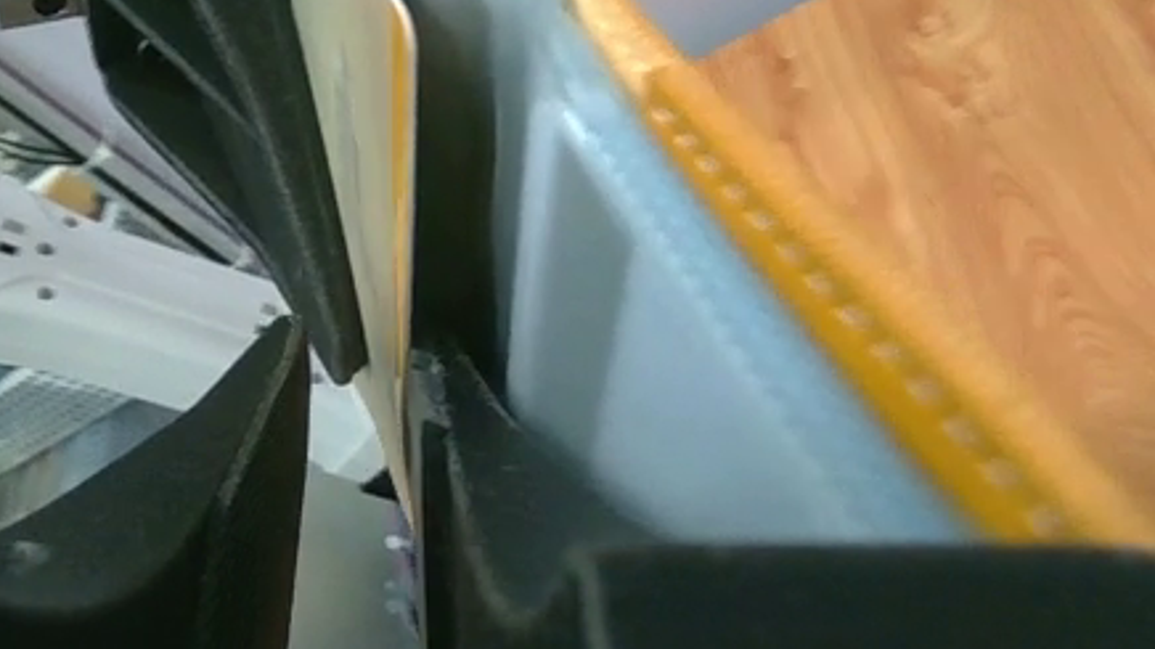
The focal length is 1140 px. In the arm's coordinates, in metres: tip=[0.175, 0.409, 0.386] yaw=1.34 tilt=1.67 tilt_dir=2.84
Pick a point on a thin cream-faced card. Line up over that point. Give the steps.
Thin cream-faced card: pixel (345, 72)
Spot straight below the gripper: below the image
Error right in the image ≈ 0.016 m
Error up in the image ≈ 0.018 m
Image right, in the arm's axes = (cos(yaw), sin(yaw)) = (cos(1.34), sin(1.34)) = (0.229, 0.973)
Image up, in the arm's axes = (-sin(yaw), cos(yaw)) = (-0.973, 0.229)
Move = error right * image right + error up * image up = 0.016 * (0.229, 0.973) + 0.018 * (-0.973, 0.229) = (-0.014, 0.020) m
New position = tip + move = (0.175, 0.409) + (-0.014, 0.020) = (0.161, 0.429) m
Length of the move = sqrt((-0.014)^2 + 0.020^2) = 0.024 m
Lined up before the move (within 0.02 m)? 0.024 >= 0.02, so no
